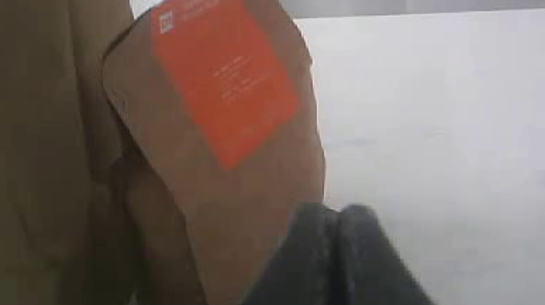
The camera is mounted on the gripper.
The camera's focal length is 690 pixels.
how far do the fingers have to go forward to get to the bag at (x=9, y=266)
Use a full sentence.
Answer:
The forward distance from the fingertips along the gripper's pointing direction to the bag at (x=9, y=266) is 17.7 cm.
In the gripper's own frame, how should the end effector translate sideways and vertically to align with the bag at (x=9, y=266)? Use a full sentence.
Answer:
The alignment correction needed for the bag at (x=9, y=266) in the gripper's own frame is 15.1 cm to the left and 12.8 cm down.
